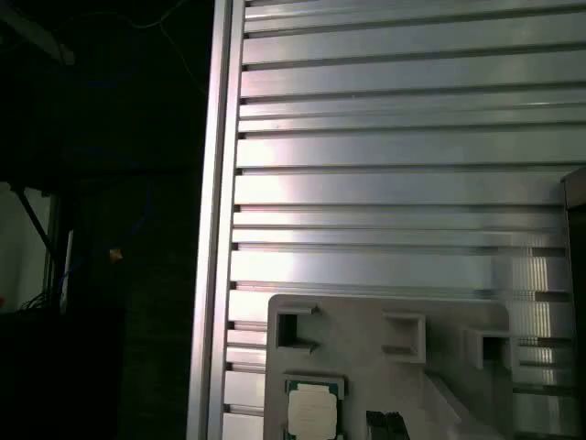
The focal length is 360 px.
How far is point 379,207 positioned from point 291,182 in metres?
0.089

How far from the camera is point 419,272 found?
0.347 m

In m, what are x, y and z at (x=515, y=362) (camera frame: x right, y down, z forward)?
(0.205, 0.126, 0.331)

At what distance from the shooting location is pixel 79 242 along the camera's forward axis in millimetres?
1356

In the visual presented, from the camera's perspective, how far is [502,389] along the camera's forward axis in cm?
33.0

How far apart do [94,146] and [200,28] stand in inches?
24.20

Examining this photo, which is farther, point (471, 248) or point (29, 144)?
point (29, 144)

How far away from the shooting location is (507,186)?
13.60 inches

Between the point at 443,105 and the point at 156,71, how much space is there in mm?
1330

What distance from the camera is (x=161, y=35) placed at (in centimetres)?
139.9

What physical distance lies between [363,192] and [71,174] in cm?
137.0

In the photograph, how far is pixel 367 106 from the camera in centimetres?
35.7

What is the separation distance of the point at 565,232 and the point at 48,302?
1521 millimetres

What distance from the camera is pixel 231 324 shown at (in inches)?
14.04

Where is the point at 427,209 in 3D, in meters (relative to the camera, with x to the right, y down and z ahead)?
(0.131, -0.016, 0.354)

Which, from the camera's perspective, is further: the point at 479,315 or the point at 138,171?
the point at 138,171

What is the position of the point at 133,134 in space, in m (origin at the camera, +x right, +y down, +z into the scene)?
(-0.616, -0.351, 1.391)

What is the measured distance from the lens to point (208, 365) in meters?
0.352

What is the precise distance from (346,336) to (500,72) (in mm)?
298

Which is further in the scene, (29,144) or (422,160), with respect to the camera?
(29,144)

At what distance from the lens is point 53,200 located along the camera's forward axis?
1.355 meters
